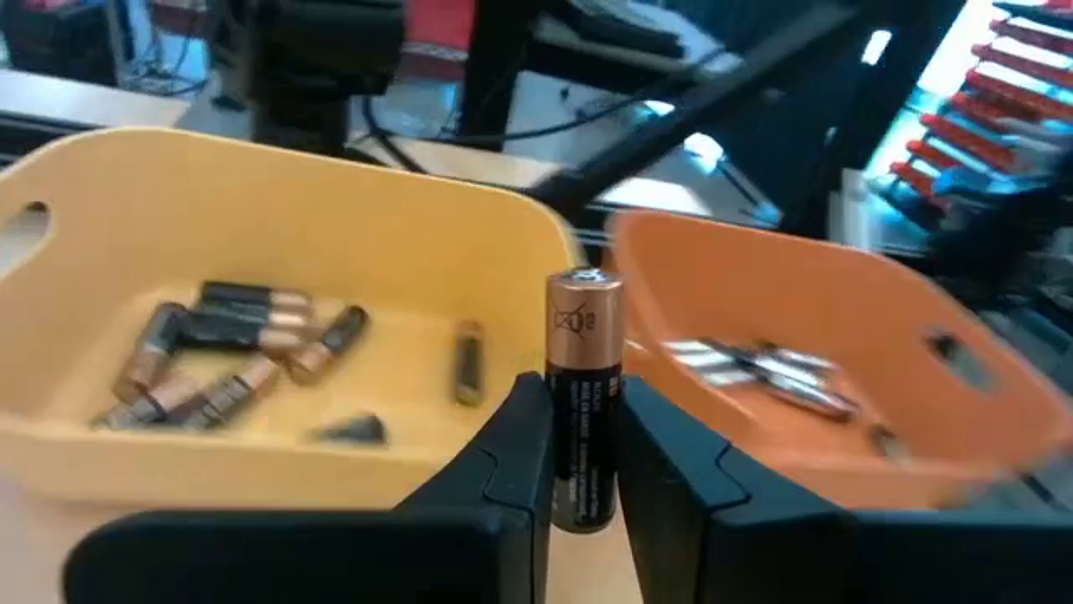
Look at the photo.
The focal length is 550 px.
Let me know the depth of the copper-topped battery located at (x=311, y=359). Tell me briefly. It's about 24.8 centimeters away.
Set the gripper width for the copper-ended battery located at (x=587, y=329): how wide is it? Tell me briefly. Best guess: 1.2 centimeters.
Say the depth of the copper-ended battery located at (x=587, y=329). Tell me briefly. Depth: 9.3 centimeters.
What's the distance between the copper-topped battery located at (x=311, y=359) and the copper-ended battery located at (x=587, y=329)? Tell me briefly. Around 19.3 centimeters.
